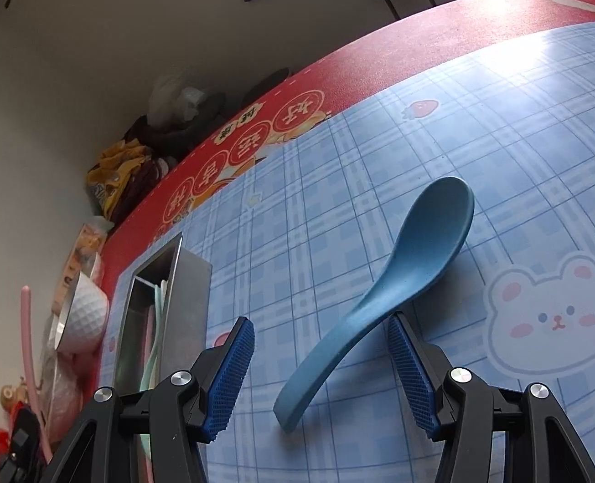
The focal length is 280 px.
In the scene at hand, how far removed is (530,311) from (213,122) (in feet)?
3.377

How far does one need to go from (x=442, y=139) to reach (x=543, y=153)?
0.068 metres

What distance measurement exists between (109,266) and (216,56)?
0.880m

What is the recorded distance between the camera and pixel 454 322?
0.103 metres

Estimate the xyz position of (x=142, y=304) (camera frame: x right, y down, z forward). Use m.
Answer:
(-0.153, 0.059, 0.241)

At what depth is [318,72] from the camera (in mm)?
337

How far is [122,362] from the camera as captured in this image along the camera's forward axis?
0.195 m

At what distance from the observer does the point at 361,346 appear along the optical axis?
124 millimetres

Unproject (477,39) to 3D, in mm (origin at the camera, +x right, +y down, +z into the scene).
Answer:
(177, -212, 188)

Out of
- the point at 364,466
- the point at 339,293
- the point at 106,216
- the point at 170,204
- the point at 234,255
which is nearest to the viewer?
the point at 364,466

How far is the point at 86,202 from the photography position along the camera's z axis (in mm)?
787

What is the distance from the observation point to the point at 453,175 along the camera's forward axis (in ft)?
0.454

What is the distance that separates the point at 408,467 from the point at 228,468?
109 mm

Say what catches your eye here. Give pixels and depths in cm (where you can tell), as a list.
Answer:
- blue spoon (396, 272): 11.6 cm
- pink chopstick (27, 362)
- box (187, 298): 19.4 cm

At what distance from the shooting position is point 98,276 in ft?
1.552

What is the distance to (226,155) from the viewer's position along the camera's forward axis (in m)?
0.356

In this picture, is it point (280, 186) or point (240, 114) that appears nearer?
point (280, 186)

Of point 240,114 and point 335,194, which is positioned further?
point 240,114
